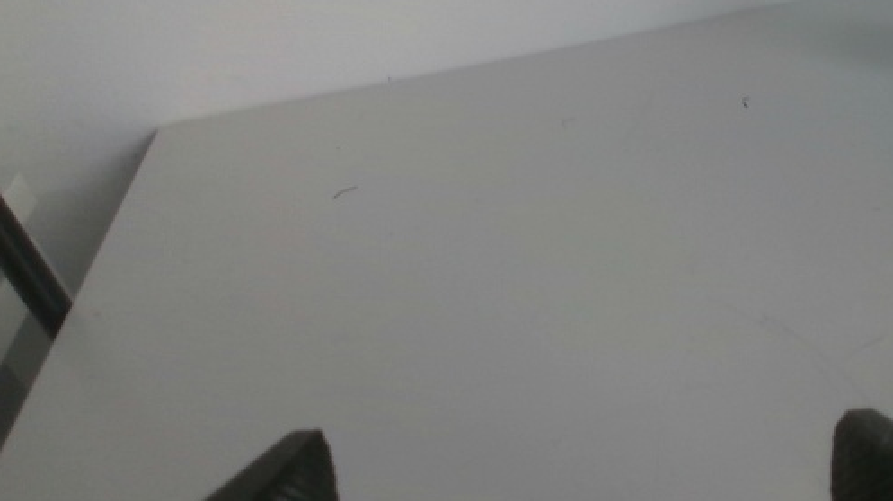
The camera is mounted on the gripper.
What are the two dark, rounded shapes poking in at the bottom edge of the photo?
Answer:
The gripper's fingertips
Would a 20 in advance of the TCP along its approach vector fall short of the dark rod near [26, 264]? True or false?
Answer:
False.
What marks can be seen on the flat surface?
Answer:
It is mostly plain, with a few small dark marks and some faint thin lines.
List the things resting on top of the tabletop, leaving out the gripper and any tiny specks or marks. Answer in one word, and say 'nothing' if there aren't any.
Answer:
Nothing
